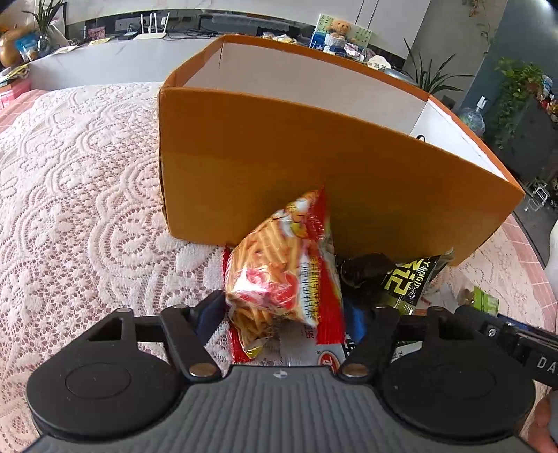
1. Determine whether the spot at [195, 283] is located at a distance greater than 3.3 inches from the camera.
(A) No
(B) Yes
B
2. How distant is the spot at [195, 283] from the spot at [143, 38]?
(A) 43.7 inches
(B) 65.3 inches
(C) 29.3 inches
B
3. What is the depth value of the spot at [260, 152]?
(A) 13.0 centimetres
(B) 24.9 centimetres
A
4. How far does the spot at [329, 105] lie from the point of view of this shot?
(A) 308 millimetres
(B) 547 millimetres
A
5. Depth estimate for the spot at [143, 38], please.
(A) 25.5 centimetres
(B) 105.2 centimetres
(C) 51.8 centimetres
B
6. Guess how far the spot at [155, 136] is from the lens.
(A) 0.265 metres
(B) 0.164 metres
A
